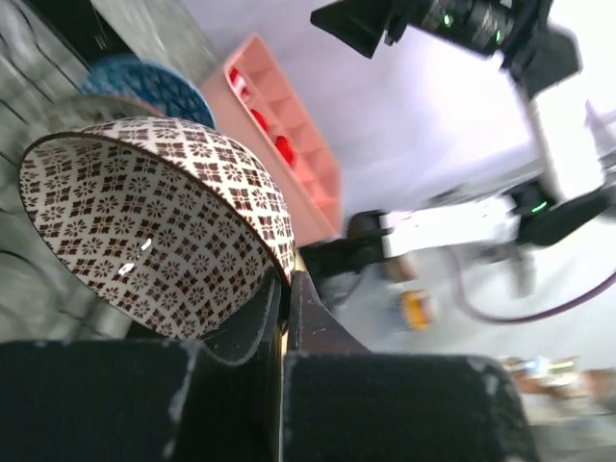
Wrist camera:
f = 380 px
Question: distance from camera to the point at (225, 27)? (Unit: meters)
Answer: 0.667 m

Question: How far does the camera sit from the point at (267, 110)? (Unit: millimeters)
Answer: 596 mm

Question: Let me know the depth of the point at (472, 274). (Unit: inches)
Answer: 44.0 in

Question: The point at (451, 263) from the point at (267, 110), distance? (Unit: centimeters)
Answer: 75.5 cm

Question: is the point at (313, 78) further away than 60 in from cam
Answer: No

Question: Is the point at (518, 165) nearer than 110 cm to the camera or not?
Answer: Yes

